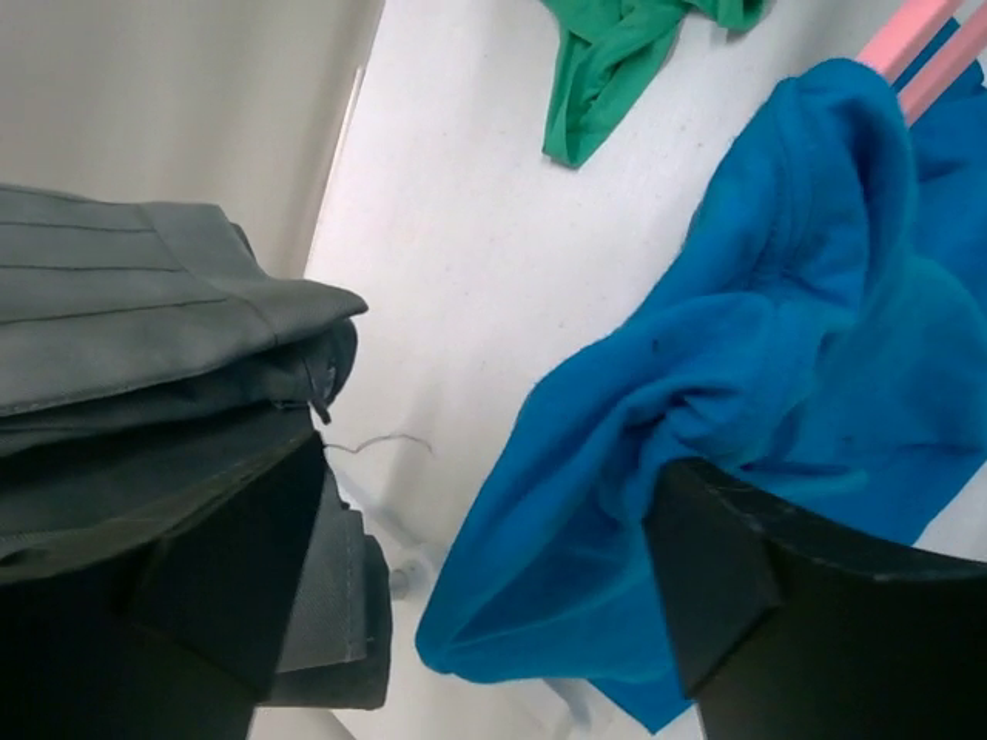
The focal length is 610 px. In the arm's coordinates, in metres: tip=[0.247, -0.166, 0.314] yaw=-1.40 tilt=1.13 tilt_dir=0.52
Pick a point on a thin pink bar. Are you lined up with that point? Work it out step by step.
Thin pink bar: pixel (892, 50)
Spot straight below the gripper: (765, 447)
Offset right in the picture ~ 0.092 m
Offset up in the picture ~ 0.079 m
Picture right, in the arm's axes = (cos(yaw), sin(yaw)) = (cos(-1.40), sin(-1.40)) = (0.170, -0.985)
Picture up, in the arm's axes = (-sin(yaw), cos(yaw)) = (0.985, 0.170)
Move = offset right * picture right + offset up * picture up = 0.092 * (0.170, -0.985) + 0.079 * (0.985, 0.170) = (0.093, -0.077) m
New position = tip + move = (0.247, -0.166) + (0.093, -0.077) = (0.340, -0.243) m
Distance to move = sqrt(0.093**2 + (-0.077)**2) = 0.121 m
Lined up (within 0.02 m)? 0.121 >= 0.02, so no
